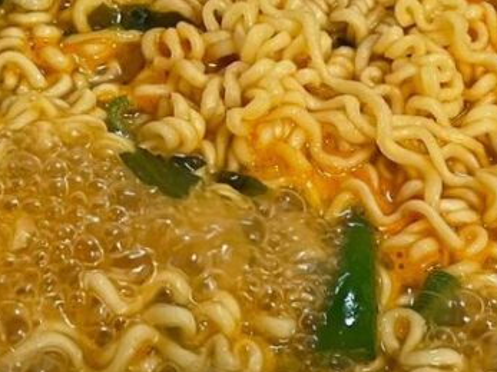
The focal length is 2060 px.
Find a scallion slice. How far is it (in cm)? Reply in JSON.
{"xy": [353, 296], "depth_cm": 33.1}
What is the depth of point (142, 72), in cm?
35.8
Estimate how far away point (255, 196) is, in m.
0.34
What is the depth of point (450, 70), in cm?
35.6
